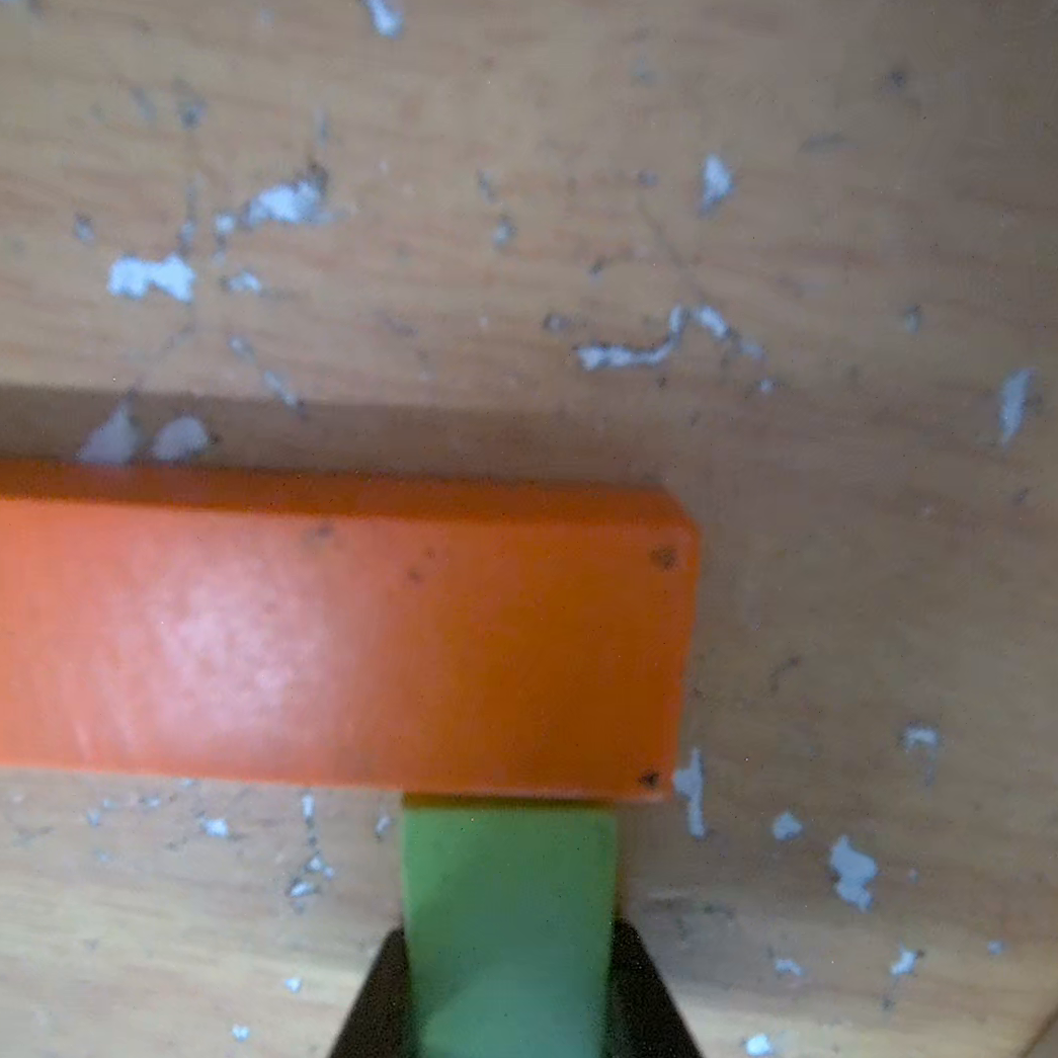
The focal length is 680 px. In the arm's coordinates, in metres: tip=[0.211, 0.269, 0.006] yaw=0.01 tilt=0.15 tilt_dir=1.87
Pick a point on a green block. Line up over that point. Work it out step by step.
Green block: at (508, 878)
Where the gripper would land: (501, 964)
Offset right in the image ≈ 0.001 m
Offset up in the image ≈ 0.022 m
Image right, in the arm's axes = (cos(yaw), sin(yaw)) = (cos(0.01), sin(0.01)) = (1.000, 0.010)
Image up, in the arm's axes = (-sin(yaw), cos(yaw)) = (-0.010, 1.000)
Move = offset right × image right + offset up × image up = 0.001 × (1.000, 0.010) + 0.022 × (-0.010, 1.000) = (0.001, 0.022) m
New position = tip + move = (0.211, 0.269) + (0.001, 0.022) = (0.212, 0.291) m
Length of the move = √(0.001² + 0.022²) = 0.022 m
Lined up to begin with (within 0.02 m)? 0.022 ≥ 0.02, so no
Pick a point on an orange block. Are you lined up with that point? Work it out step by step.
Orange block: at (250, 627)
Where the gripper would land: (501, 964)
Offset right in the image ≈ -0.024 m
Offset up in the image ≈ 0.052 m
Image right, in the arm's axes = (cos(yaw), sin(yaw)) = (cos(0.01), sin(0.01)) = (1.000, 0.010)
Image up, in the arm's axes = (-sin(yaw), cos(yaw)) = (-0.010, 1.000)
Move = offset right × image right + offset up × image up = -0.024 × (1.000, 0.010) + 0.052 × (-0.010, 1.000) = (-0.025, 0.052) m
New position = tip + move = (0.211, 0.269) + (-0.025, 0.052) = (0.186, 0.321) m
Length of the move = √((-0.025)² + 0.052²) = 0.058 m
Lined up (within 0.02 m)? 0.058 ≥ 0.02, so no
